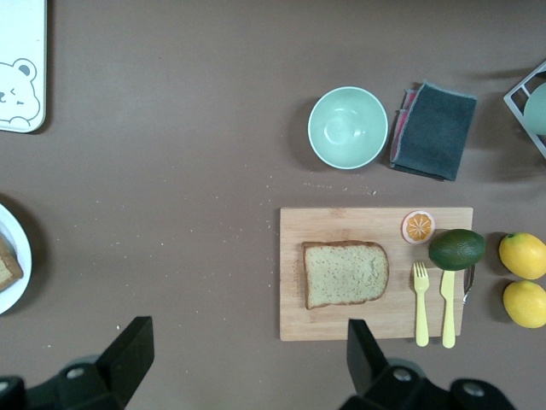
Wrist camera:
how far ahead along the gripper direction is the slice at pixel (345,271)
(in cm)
Something like 37.4 cm.

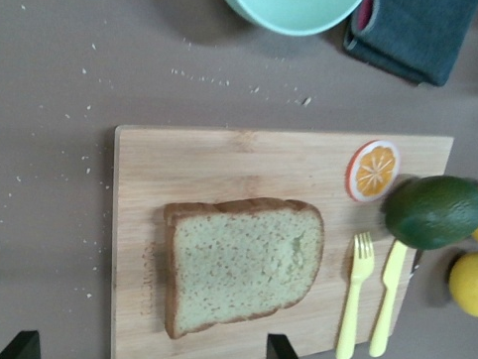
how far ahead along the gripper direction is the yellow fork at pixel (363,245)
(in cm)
Something like 20.6 cm.

